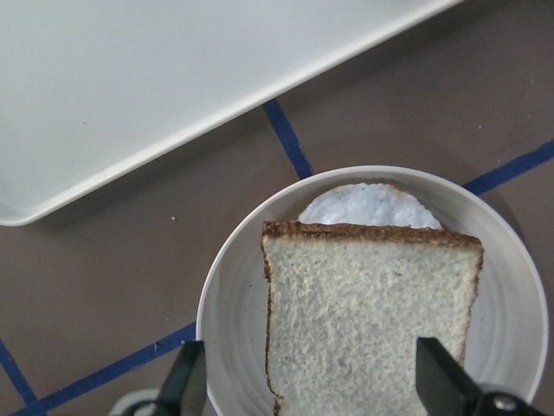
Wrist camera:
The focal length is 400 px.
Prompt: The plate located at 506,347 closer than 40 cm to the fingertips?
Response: Yes

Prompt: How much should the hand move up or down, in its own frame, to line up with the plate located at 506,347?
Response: Down 3.4 cm

